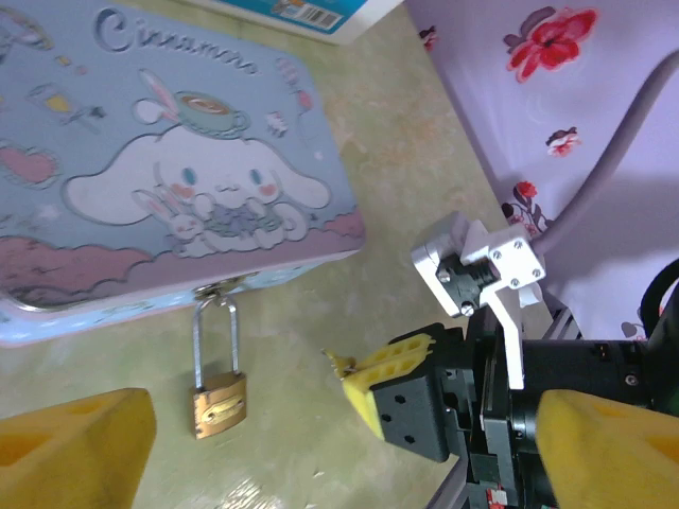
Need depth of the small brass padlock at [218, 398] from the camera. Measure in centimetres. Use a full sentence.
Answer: The small brass padlock at [218, 398] sits 20.8 cm from the camera.
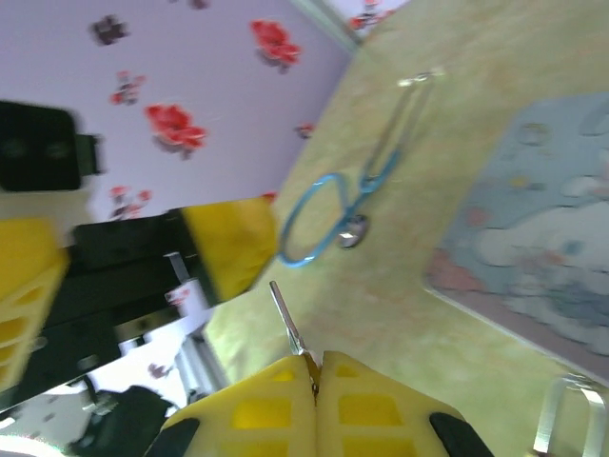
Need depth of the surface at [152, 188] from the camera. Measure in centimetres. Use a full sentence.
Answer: The surface at [152, 188] sits 69.9 cm from the camera.
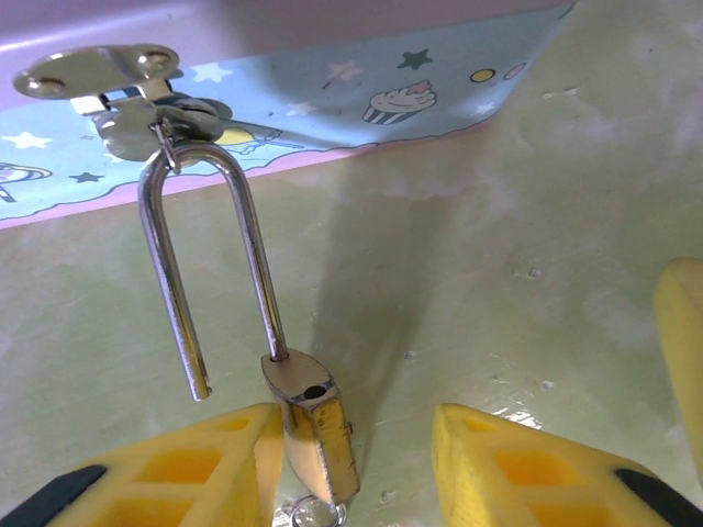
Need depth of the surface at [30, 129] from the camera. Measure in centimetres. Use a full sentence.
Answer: The surface at [30, 129] sits 7.5 cm from the camera.
